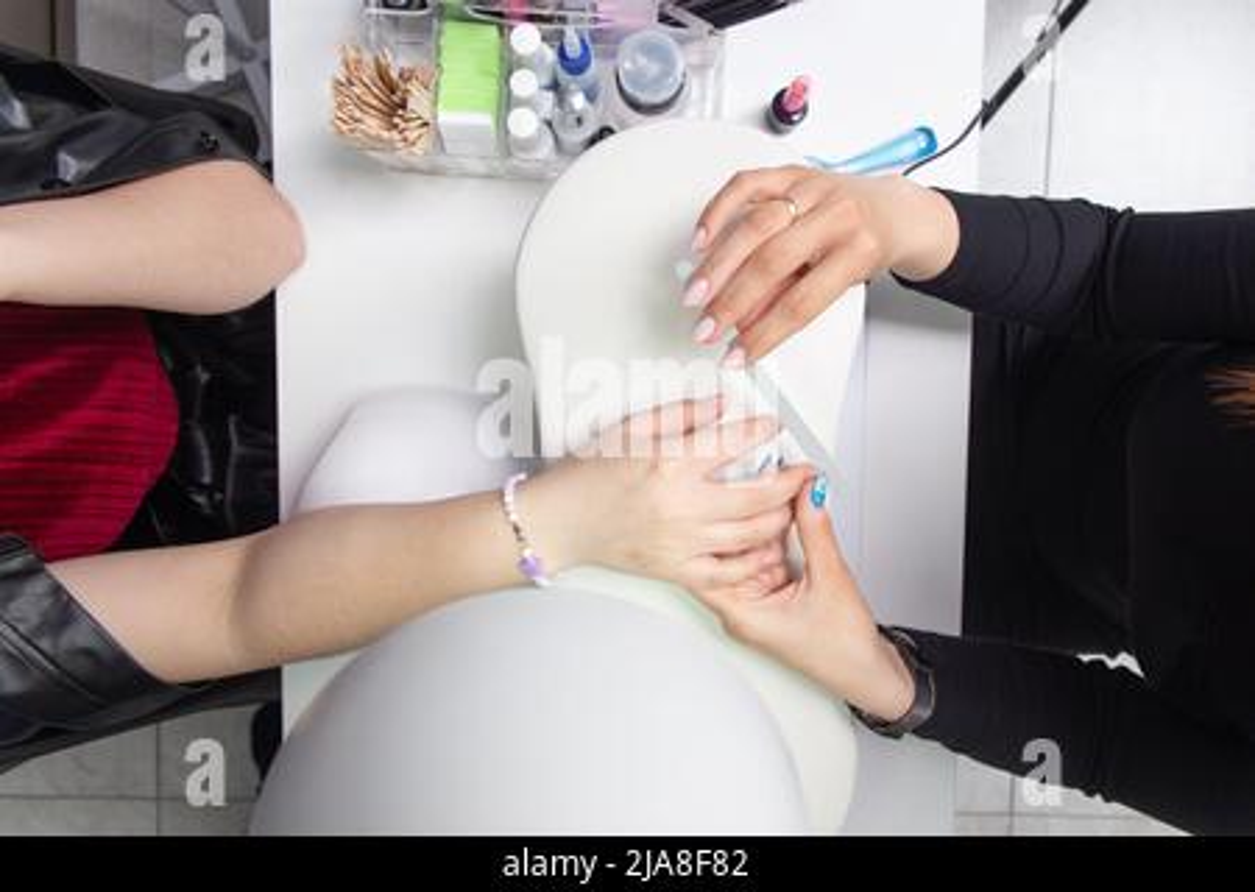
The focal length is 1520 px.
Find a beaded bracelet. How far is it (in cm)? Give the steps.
Location: (520, 533)
Edges: (508, 480), (539, 586)
Apparent size = sqrt((539 - 508)**2 + (586 - 480)**2) = 110 px
Actual size ~ 5.6 cm
Depth = focal length * actual size / apparent size = 1520 * 5.6 / 110 = 77.4 cm
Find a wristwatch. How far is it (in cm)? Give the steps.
Location: (921, 689)
Edges: (896, 737), (910, 636)
Apparent size = sqrt((910 - 896)**2 + (737 - 636)**2) = 102 px
Actual size ~ 5.9 cm
Depth = focal length * actual size / apparent size = 1520 * 5.9 / 102 = 87.9 cm
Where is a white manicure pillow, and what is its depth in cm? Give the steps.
Location: (640, 358)
Edges: (601, 146), (818, 832)
Apparent size = sqrt((818 - 601)**2 + (832 - 146)**2) = 720 px
Actual size ~ 39.2 cm
Depth = focal length * actual size / apparent size = 1520 * 39.2 / 720 = 82.8 cm
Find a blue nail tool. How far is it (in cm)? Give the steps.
Location: (885, 154)
Edges: (812, 165), (935, 143)
Apparent size = sqrt((935 - 812)**2 + (165 - 143)**2) = 125 px
Actual size ~ 7.6 cm
Depth = focal length * actual size / apparent size = 1520 * 7.6 / 125 = 92.4 cm
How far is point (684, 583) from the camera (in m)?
0.794
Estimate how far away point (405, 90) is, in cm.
88.0
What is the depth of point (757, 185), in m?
0.799
